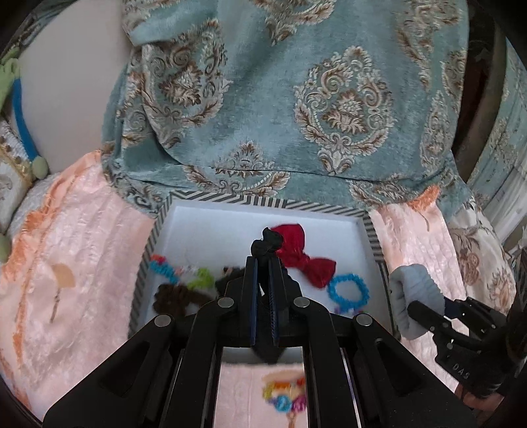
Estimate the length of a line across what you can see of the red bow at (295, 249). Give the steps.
True size: about 10.8 cm
Endpoints: (274, 227), (328, 282)
Apparent size = sqrt((328 - 274)^2 + (282 - 227)^2) = 77 px
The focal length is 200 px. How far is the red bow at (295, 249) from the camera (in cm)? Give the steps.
Depth = focal length * true size / apparent size = 200 * 10.8 / 77 = 28.1 cm
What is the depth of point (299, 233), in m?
0.285
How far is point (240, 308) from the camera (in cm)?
7.6
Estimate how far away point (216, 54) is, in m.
0.254
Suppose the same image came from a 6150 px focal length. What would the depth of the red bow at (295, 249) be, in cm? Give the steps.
Depth = focal length * true size / apparent size = 6150 * 10.8 / 77 = 862.6 cm
